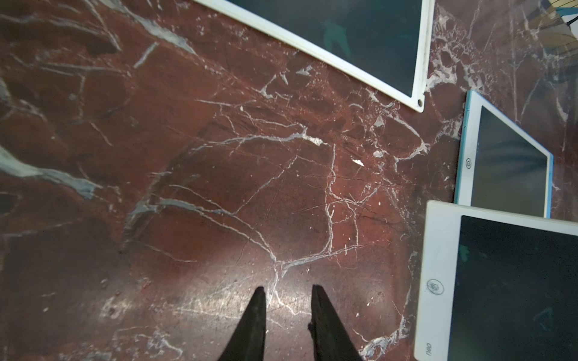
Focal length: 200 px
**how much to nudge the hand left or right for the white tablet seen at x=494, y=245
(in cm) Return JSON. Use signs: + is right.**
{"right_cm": 16.3}

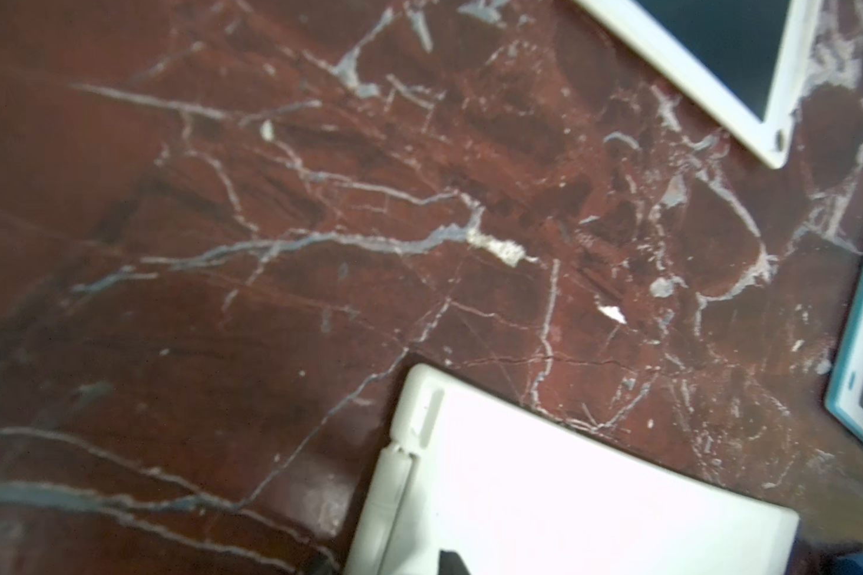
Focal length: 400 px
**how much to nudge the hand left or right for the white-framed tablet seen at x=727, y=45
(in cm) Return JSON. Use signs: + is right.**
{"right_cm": 12.0}

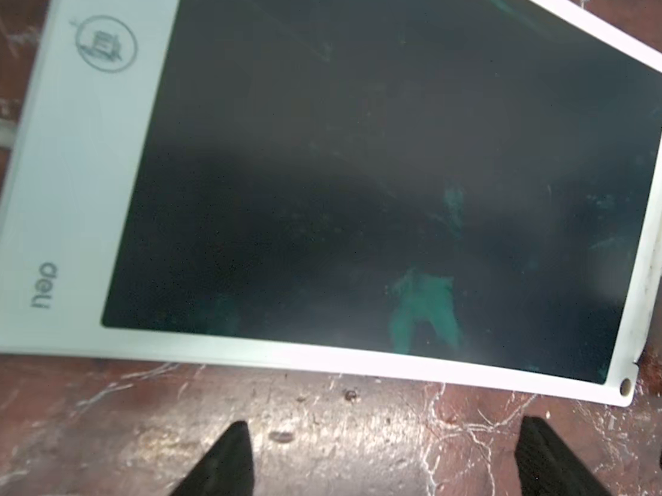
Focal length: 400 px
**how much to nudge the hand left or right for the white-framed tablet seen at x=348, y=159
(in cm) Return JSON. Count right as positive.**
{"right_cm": -1.3}

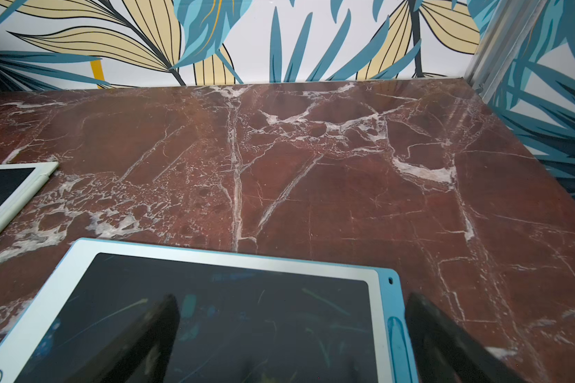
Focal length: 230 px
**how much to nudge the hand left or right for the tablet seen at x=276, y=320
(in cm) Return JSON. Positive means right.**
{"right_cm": -1.1}

